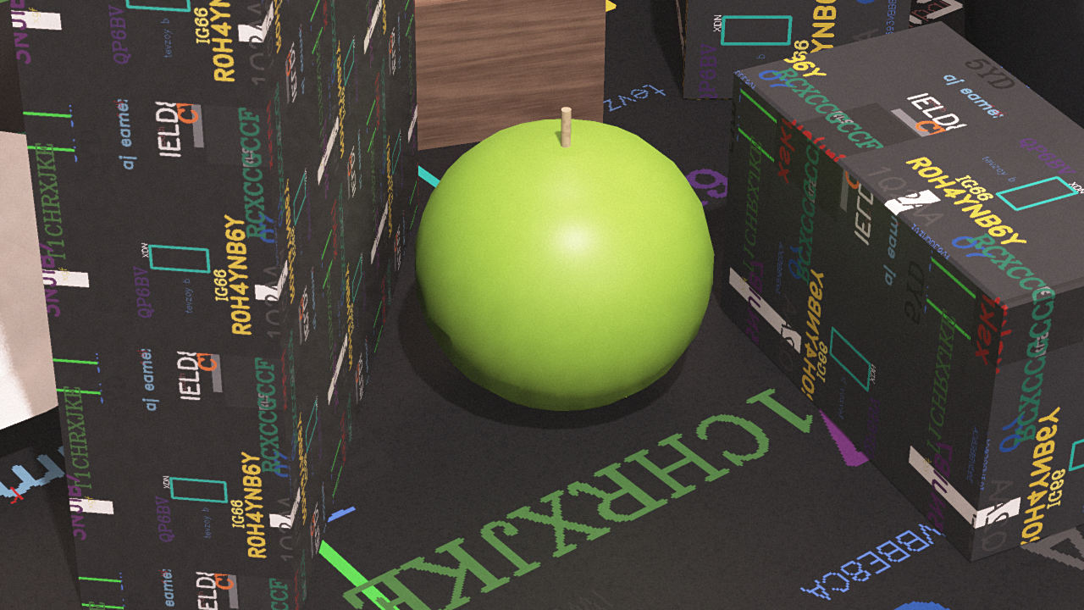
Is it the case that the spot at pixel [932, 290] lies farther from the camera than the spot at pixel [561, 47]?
no
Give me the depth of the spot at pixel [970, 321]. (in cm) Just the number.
59.2
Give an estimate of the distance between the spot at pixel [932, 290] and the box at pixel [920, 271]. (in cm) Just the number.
0.6
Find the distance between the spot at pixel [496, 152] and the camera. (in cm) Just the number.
64.5
